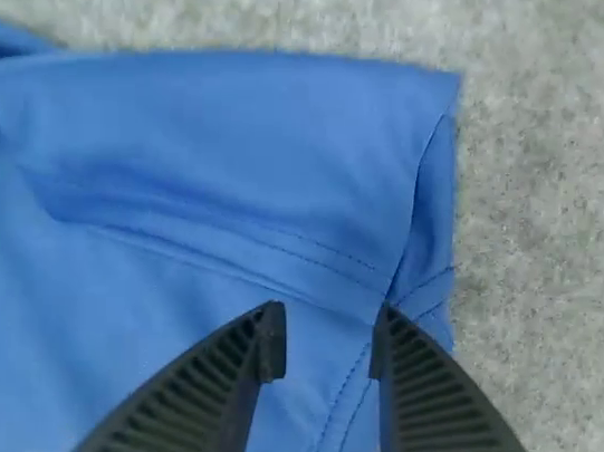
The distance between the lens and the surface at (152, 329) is 0.16 meters.
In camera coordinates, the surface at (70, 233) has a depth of 0.15 meters.
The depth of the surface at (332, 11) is 0.16 meters.
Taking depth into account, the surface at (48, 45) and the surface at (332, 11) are 0.08 meters apart.
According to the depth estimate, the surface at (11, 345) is 0.16 meters from the camera.
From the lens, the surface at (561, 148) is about 0.17 meters away.
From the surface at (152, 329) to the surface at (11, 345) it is 0.04 meters.
